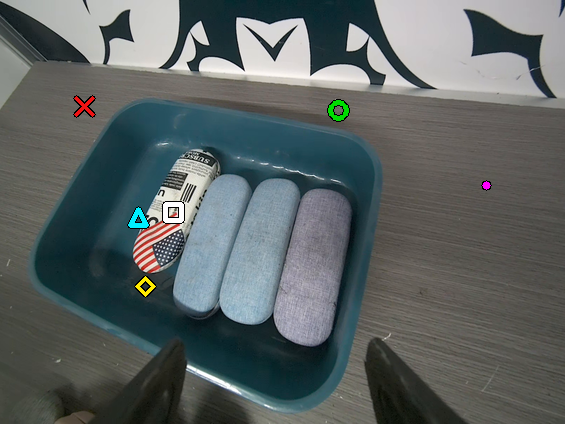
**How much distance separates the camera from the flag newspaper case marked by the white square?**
11.3 inches

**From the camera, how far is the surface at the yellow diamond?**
11.7 inches

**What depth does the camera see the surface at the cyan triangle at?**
13.0 inches

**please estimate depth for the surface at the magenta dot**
11.4 inches

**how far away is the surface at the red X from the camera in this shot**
18.3 inches

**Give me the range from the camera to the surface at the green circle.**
14.4 inches

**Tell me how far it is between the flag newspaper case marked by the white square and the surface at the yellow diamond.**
3.8 inches

